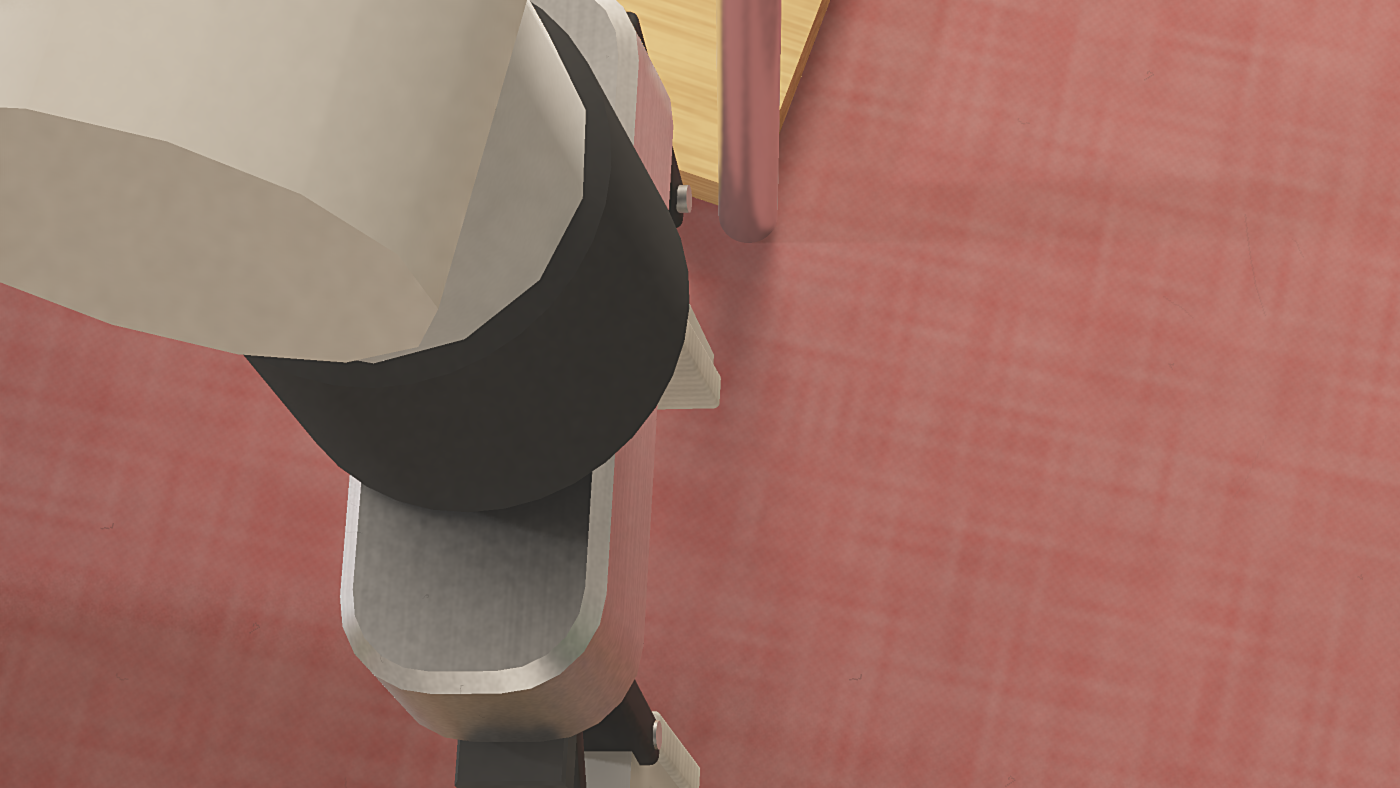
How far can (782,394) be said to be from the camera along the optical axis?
120.7 cm

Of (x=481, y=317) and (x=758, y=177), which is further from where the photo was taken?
(x=758, y=177)

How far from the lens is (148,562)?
1194 millimetres

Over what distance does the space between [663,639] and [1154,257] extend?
0.158 meters

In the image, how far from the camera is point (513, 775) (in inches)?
27.37

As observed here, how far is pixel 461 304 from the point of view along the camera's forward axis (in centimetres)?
61.6

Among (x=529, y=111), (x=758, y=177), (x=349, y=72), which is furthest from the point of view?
(x=758, y=177)

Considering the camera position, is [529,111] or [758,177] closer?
[529,111]

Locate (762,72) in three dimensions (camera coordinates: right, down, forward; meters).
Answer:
(0.014, -0.074, 1.115)

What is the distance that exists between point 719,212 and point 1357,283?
161mm

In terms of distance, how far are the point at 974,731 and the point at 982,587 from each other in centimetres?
3.7

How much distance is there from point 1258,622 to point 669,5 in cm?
21.4

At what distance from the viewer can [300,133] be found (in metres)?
0.531

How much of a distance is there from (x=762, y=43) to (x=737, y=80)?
0.073ft

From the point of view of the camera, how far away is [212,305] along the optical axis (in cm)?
57.5

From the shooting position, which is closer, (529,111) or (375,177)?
(375,177)

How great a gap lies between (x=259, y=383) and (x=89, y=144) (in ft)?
2.228

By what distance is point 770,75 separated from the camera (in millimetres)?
1120

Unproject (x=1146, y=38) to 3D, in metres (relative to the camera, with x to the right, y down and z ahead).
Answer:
(0.114, -0.091, 1.237)

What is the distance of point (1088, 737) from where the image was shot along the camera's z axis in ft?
3.866

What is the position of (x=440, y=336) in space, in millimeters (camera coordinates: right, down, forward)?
(-33, -7, 622)

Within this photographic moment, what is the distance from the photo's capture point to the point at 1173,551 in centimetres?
119.3

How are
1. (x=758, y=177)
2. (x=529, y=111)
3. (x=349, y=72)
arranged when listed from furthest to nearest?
(x=758, y=177), (x=529, y=111), (x=349, y=72)
